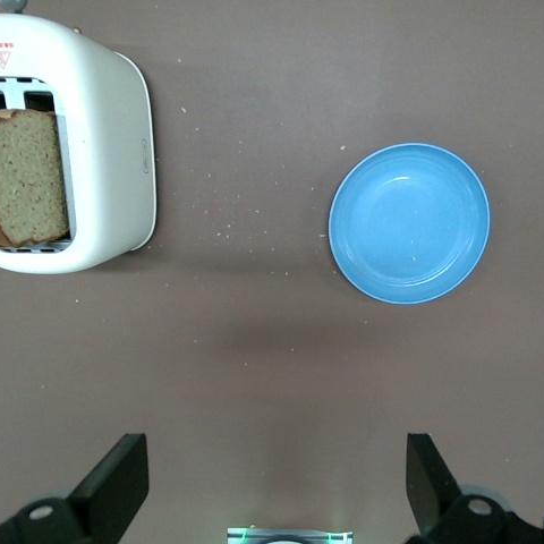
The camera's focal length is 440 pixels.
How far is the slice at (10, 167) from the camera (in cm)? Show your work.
Actual size ≈ 10.5 cm
Edge pixels: (3, 110), (21, 244)
Size in the image = √((21 − 3)² + (244 − 110)²) = 135 px
Distance = focal length × actual size / size in the image = 440 × 10.5 / 135 = 34.2 cm
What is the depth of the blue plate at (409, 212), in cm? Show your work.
Actual size ≈ 19.8 cm
Edge pixels: (409, 143), (409, 303)
Size in the image = 303 − 143 = 160 px
Distance = focal length × actual size / size in the image = 440 × 19.8 / 160 = 54.5 cm
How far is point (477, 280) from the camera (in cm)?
58.1
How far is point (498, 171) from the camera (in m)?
0.545
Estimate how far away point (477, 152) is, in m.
0.539
